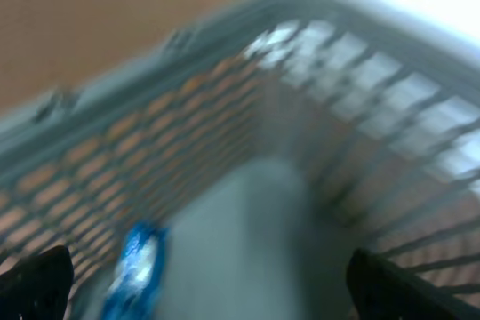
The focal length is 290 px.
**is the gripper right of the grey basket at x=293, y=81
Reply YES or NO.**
NO

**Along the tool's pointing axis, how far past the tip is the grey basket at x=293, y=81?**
roughly 0.254 meters

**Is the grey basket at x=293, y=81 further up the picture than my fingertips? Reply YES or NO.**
YES

